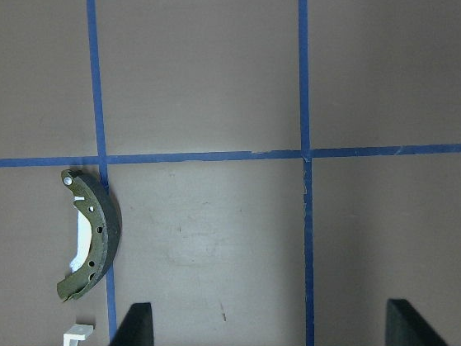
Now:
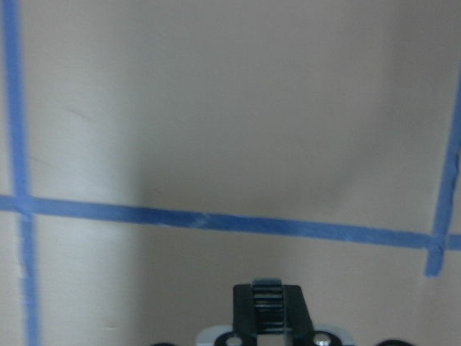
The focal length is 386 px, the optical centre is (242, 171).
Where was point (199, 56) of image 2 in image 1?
[403, 55]
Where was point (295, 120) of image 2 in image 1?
[453, 80]
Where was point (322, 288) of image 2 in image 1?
out of view
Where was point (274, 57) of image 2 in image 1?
[440, 51]
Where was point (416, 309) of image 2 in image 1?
out of view
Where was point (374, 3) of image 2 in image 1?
out of view
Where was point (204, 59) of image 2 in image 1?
[405, 56]
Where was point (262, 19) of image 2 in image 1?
[433, 33]
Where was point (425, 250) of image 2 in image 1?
out of view
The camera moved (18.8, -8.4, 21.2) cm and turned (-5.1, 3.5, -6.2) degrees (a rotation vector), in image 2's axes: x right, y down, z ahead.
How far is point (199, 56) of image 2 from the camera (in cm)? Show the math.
Match in image 1: (403, 55)
Lens distortion: small
Corrected for the turn = (403, 55) rotated by (5.1, -3.5, 6.2) degrees = (394, 37)
Parallax in x = 394 - 199 = 195 px
Pixels from centre = 394 - 242 = 152 px
Depth = (focal length * move right - pixels from centre * move ahead) / parallax = (386 * 18.8 - 152 * 21.2) / 195 = (7256.8 - 3222.4) / 195 = 4034.4 / 195 = 20.7 cm
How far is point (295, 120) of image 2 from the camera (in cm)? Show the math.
Match in image 1: (453, 80)
Lens distortion: small
Corrected for the turn = (453, 80) rotated by (5.1, -3.5, 6.2) degrees = (438, 69)
Parallax in x = 438 - 295 = 143 px
Pixels from centre = 438 - 242 = 196 px
Depth = (focal length * move right - pixels from centre * move ahead) / parallax = (386 * 18.8 - 196 * 21.2) / 143 = (7256.8 - 4155.2) / 143 = 3101.6 / 143 = 21.7 cm
